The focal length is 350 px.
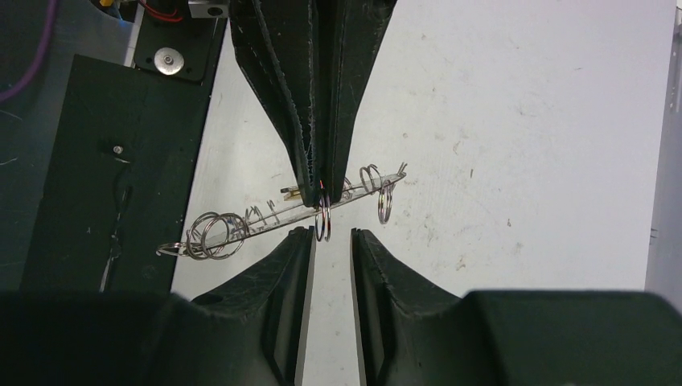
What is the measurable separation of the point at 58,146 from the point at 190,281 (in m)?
0.188

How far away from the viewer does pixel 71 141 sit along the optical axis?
13.69 inches

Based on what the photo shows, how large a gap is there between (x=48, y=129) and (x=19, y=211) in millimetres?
85

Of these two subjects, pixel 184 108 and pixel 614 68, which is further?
pixel 614 68

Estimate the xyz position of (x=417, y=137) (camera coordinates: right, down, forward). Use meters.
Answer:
(0.103, -0.073, 0.459)

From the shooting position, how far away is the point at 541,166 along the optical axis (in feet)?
1.684

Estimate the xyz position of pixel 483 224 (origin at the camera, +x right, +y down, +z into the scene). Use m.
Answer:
(0.201, 0.045, 0.482)

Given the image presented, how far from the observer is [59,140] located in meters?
0.345

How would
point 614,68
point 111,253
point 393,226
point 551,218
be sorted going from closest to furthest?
point 111,253 < point 393,226 < point 551,218 < point 614,68

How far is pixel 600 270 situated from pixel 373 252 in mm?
590

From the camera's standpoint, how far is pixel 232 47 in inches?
15.69

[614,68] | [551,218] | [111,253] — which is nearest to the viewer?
[111,253]

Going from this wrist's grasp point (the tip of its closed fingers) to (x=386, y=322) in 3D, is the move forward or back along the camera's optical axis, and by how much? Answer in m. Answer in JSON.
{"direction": "back", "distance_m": 0.079}

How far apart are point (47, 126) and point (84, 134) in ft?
0.112

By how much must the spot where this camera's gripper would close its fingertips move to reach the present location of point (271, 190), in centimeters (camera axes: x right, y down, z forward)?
(-7.4, -2.0, 25.5)

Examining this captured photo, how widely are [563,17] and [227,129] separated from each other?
20.95 inches

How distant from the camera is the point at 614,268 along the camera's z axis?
0.547 m

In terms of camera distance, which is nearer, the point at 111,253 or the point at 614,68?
the point at 111,253

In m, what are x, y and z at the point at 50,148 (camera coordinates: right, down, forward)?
(-0.288, -0.044, 0.345)

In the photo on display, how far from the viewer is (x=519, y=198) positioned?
500 millimetres

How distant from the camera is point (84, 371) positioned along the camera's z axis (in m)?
0.029

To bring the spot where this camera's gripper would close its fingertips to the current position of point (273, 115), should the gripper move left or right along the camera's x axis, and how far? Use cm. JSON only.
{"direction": "left", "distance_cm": 2.5}

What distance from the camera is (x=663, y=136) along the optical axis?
586 millimetres

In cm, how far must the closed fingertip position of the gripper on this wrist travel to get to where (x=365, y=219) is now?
28.8

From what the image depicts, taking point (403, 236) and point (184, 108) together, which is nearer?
point (184, 108)

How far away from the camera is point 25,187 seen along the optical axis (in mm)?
338

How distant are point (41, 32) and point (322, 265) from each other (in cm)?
38.0
